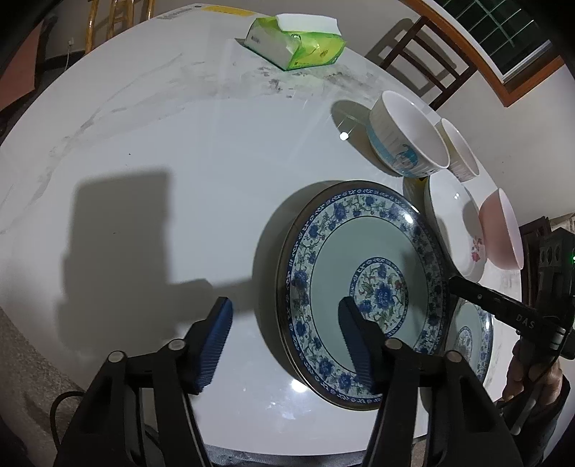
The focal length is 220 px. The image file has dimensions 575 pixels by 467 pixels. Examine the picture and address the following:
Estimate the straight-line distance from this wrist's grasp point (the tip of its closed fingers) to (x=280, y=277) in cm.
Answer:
1.6

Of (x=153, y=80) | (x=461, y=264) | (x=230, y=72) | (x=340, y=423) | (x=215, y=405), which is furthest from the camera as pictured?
(x=461, y=264)

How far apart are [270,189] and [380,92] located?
0.337 metres

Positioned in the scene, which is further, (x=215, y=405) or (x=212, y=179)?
(x=212, y=179)

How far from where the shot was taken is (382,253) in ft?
0.626

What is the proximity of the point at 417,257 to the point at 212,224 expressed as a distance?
198 millimetres

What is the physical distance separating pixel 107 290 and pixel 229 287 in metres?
0.090

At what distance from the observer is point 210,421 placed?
11.1cm

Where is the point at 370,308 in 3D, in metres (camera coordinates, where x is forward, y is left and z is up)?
(0.171, -0.070, -0.054)

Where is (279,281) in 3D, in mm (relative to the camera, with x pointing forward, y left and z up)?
(137, 4, -23)

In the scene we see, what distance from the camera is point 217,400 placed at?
0.118m

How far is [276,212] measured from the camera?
0.172 metres

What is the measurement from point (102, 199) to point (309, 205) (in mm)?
163

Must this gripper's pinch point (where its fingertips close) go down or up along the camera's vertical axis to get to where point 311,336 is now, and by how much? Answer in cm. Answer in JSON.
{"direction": "down", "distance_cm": 2.9}

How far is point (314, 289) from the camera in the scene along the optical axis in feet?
0.516

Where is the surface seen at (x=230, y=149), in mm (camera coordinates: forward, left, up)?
(175, 48, 82)

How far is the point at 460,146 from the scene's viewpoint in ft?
0.936

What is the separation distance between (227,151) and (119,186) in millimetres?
96

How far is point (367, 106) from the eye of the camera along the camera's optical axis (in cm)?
27.8

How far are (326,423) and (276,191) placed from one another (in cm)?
19.9

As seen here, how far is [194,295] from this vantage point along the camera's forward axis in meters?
0.135

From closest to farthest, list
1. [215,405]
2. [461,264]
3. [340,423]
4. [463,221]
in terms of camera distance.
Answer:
1. [215,405]
2. [340,423]
3. [461,264]
4. [463,221]

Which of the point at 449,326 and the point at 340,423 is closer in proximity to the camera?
the point at 340,423

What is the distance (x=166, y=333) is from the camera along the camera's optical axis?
0.122 m

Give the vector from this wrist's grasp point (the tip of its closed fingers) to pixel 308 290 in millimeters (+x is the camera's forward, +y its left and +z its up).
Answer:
(23, -16, 2)

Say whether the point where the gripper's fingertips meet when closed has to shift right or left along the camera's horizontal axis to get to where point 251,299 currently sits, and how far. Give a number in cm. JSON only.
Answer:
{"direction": "left", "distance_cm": 2.4}

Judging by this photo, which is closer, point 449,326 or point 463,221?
point 449,326
